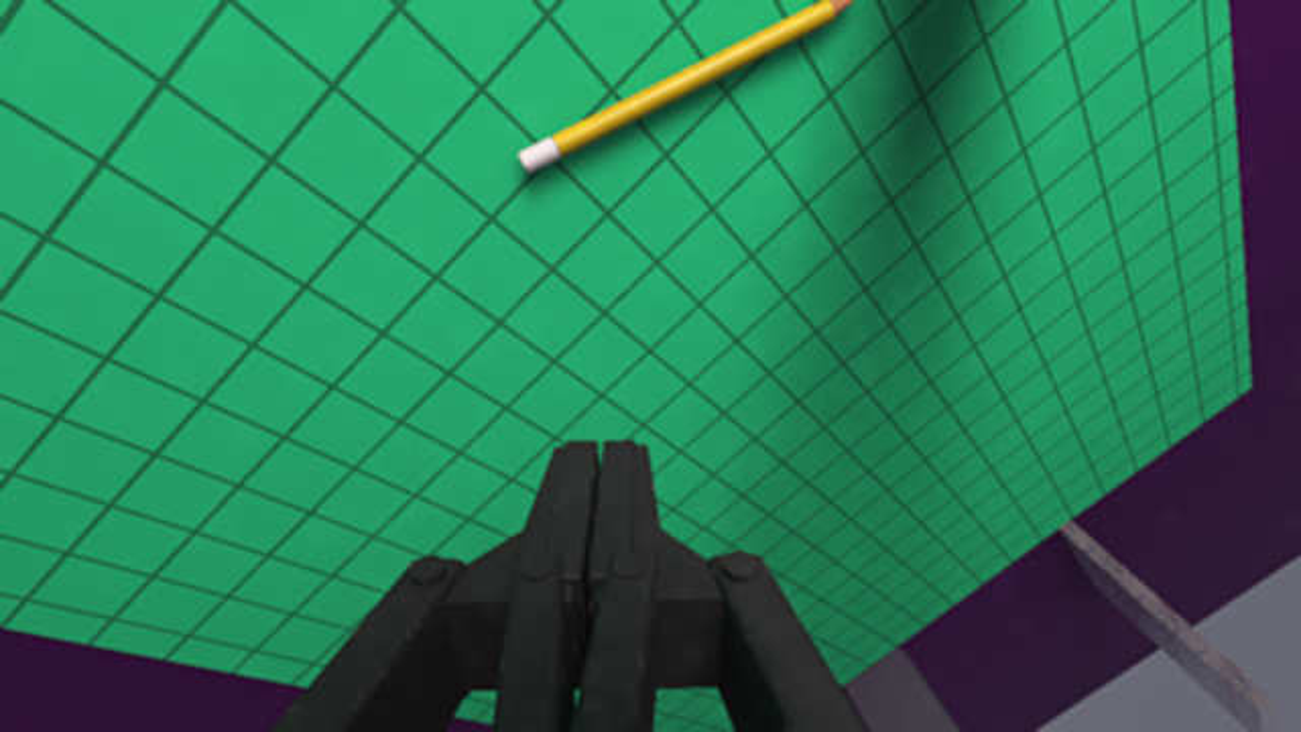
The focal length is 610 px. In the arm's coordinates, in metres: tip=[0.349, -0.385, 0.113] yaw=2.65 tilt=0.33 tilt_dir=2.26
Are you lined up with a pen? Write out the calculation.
Pen: at (682, 84)
Where the gripper would land: (504, 204)
Offset right in the image ≈ 0.072 m
Offset up in the image ≈ 0.040 m
Image right, in the arm's axes = (cos(yaw), sin(yaw)) = (cos(2.65), sin(2.65)) = (-0.882, 0.472)
Image up, in the arm's axes = (-sin(yaw), cos(yaw)) = (-0.472, -0.882)
Move = offset right * image right + offset up * image up = 0.072 * (-0.882, 0.472) + 0.040 * (-0.472, -0.882) = (-0.082, -0.001) m
Target = tip + move = (0.349, -0.385) + (-0.082, -0.001) = (0.267, -0.386) m
Distance to move = sqrt((-0.082)^2 + (-0.001)^2) = 0.082 m
Lined up (within 0.02 m)? 0.082 >= 0.02, so no
